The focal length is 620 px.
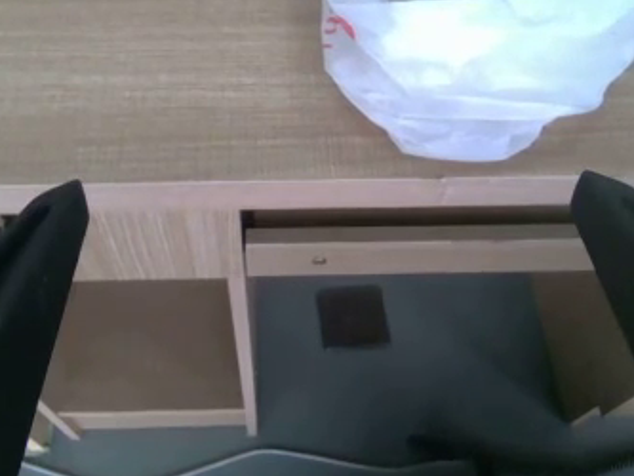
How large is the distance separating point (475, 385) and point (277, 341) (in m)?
0.330

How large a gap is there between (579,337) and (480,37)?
30.29 inches

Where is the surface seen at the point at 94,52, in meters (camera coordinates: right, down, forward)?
(-0.148, -0.123, 0.405)

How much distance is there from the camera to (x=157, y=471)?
0.933 meters

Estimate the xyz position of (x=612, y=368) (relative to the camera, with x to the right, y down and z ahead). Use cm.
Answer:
(40.2, 17.9, 88.9)

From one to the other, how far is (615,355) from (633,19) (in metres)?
0.652

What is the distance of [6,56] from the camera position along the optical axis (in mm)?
397

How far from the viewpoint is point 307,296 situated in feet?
3.624

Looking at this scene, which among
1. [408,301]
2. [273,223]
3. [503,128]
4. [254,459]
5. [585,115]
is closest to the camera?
[503,128]

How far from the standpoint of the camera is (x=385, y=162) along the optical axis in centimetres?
37.4

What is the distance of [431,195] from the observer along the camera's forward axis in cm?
38.1

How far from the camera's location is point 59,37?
410 millimetres

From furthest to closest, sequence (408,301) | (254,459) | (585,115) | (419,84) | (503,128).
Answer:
(408,301), (254,459), (585,115), (503,128), (419,84)

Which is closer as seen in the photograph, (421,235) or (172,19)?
(172,19)

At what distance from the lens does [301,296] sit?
110.4 centimetres

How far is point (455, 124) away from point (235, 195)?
13.2cm

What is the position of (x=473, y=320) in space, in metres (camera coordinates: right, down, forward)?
(0.268, 0.144, 1.104)

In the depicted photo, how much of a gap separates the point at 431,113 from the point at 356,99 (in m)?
0.044

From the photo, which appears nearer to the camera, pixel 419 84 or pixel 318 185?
pixel 419 84

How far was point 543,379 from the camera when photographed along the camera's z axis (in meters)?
1.062

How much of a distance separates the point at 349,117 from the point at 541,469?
828 millimetres

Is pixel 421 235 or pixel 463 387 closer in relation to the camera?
pixel 421 235

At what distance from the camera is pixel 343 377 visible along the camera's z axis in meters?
1.032
